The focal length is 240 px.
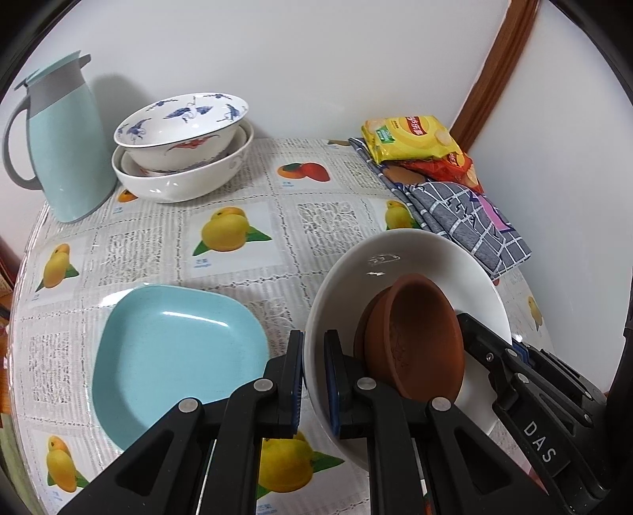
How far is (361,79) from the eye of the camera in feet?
1.157

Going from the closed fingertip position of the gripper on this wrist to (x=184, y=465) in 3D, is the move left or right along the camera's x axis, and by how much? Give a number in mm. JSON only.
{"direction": "left", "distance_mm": 33}

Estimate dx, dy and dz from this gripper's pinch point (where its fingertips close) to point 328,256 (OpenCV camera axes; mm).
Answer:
(19, -57, 147)

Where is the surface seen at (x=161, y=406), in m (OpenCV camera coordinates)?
(-0.123, 0.106, 0.149)

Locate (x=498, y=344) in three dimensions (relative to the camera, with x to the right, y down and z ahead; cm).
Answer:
(10.0, 3.7, 10.0)

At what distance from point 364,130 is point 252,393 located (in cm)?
47.9

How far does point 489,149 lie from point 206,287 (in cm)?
73.4

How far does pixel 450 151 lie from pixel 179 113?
1.552 ft

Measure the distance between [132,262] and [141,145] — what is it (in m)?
0.125

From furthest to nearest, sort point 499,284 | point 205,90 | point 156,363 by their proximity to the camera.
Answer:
point 499,284
point 205,90
point 156,363

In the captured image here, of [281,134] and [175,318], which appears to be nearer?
[175,318]

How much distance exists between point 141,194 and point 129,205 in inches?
2.38

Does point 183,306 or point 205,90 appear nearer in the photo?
point 183,306

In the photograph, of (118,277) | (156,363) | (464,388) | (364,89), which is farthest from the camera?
(364,89)

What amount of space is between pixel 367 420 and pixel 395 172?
435mm

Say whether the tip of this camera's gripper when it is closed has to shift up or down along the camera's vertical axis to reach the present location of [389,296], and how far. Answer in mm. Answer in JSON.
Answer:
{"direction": "up", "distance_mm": 26}

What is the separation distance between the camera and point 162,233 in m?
0.242

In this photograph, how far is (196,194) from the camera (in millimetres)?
249

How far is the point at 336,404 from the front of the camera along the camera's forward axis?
0.072 metres

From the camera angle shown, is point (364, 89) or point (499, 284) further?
point (364, 89)

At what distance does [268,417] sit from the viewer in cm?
6.7

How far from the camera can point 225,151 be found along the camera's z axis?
10.24 inches

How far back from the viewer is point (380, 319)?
95mm

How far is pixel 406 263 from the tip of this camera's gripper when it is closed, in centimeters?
6.9

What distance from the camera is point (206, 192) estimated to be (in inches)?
10.16

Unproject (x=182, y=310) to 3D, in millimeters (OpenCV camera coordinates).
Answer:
(-111, 29, 185)

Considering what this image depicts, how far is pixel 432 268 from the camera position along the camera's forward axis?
0.441 ft
